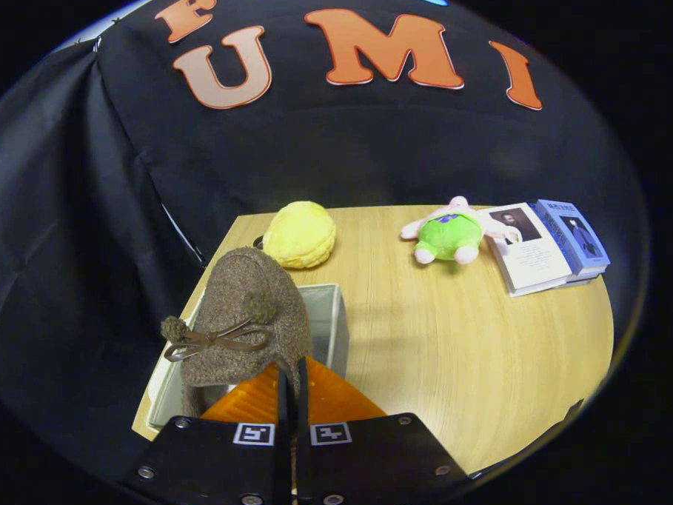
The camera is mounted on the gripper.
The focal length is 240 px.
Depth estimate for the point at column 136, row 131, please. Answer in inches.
20.1 in
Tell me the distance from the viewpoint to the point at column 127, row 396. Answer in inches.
16.6 in
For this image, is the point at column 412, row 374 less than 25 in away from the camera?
Yes
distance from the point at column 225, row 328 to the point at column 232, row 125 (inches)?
26.6 in
